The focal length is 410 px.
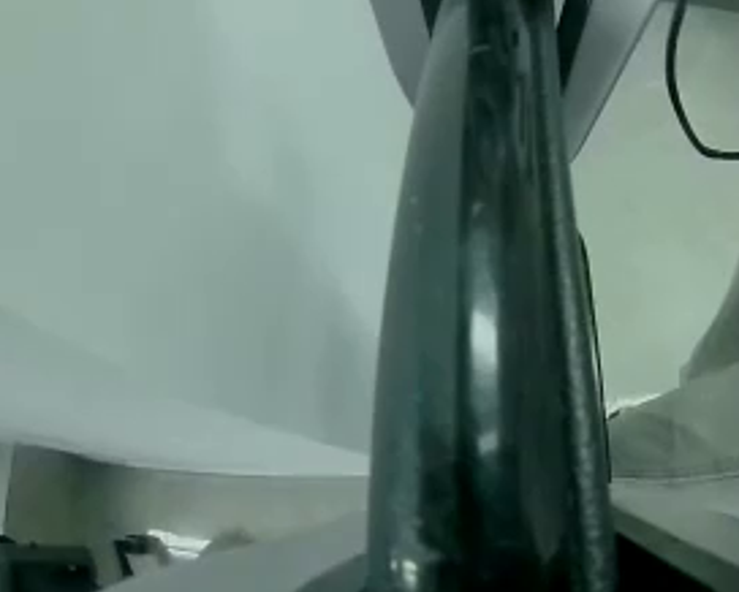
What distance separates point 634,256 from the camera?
1019 mm

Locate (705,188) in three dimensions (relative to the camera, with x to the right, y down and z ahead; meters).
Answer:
(1.094, -0.376, 1.033)

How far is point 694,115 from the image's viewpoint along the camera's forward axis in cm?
117.8

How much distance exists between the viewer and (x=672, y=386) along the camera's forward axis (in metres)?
0.838

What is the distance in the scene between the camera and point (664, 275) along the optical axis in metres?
0.964

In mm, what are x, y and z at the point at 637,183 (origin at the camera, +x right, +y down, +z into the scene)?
(859, -386, 1123)

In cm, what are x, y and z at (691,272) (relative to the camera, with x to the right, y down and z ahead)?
(91.9, -6.7, 93.8)

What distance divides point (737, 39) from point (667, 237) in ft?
4.981

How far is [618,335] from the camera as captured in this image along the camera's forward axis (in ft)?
3.094

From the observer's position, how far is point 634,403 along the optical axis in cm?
85.9

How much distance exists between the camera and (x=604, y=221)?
43.31 inches

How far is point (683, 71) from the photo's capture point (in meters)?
1.293

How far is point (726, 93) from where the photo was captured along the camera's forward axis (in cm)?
118.0
